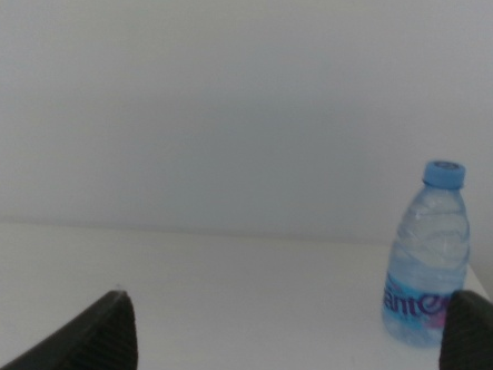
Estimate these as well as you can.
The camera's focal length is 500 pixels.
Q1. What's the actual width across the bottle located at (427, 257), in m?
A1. 0.064

